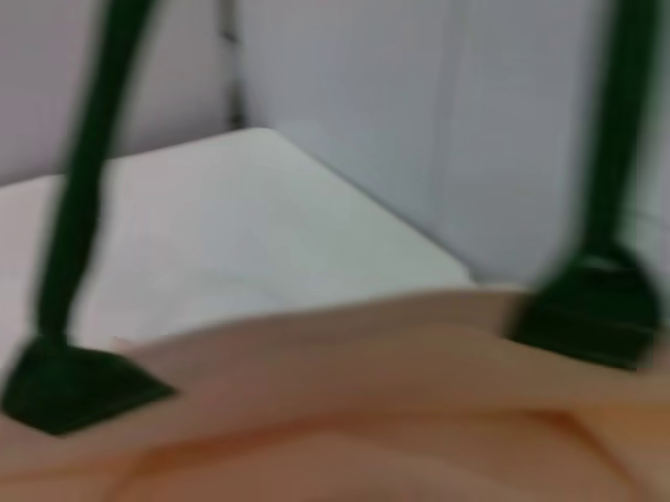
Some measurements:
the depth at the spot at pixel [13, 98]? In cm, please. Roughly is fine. 68cm
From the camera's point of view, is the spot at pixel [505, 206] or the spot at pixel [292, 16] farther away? the spot at pixel [292, 16]
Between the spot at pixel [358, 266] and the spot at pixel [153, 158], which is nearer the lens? the spot at pixel [358, 266]
